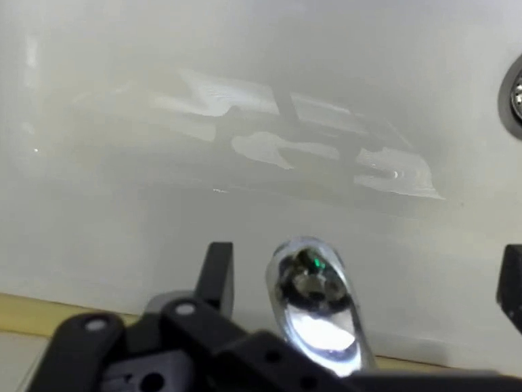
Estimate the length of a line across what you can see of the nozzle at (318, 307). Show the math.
Real size ≈ 2.7 cm
Endpoints: (277, 321), (354, 296)
Size in pixels = √((354 - 277)² + (321 - 296)²) = 81 px
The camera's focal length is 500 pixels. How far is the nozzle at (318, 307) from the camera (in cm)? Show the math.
Depth = focal length × real size / size in pixels = 500 × 2.7 / 81 = 16.7 cm
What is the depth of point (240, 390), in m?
0.09
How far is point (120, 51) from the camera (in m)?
0.48
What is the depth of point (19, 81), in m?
0.48
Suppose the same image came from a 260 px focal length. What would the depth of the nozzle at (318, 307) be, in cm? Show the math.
Depth = focal length × real size / size in pixels = 260 × 2.7 / 81 = 8.7 cm
